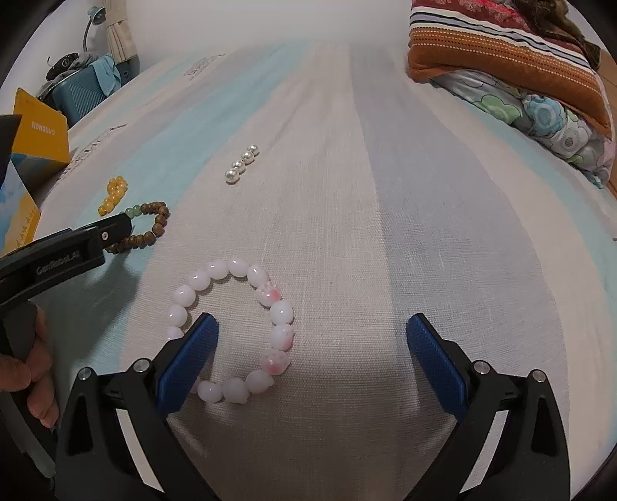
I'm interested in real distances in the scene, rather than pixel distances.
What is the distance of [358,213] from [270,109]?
0.244 m

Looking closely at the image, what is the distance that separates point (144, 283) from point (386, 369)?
0.143 m

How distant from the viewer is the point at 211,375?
3.55 inches

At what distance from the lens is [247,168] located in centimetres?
18.6

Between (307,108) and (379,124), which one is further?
(307,108)

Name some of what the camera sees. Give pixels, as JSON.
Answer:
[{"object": "pink bead bracelet", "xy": [231, 331]}]

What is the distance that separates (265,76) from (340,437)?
628mm

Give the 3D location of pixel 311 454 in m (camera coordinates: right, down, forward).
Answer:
(-0.002, 0.086, 0.073)

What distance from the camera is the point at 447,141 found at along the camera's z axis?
0.253 metres

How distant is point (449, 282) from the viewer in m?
0.125

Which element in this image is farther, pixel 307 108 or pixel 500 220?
pixel 307 108

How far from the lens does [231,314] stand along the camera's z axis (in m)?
0.110

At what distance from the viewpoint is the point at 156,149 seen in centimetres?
22.8

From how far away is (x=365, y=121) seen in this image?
0.268m

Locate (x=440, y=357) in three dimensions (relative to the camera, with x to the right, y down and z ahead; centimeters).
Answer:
(4.7, 4.0, 7.3)

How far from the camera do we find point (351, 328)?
0.361ft

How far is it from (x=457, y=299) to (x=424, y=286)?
23mm

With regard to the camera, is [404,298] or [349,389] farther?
[404,298]
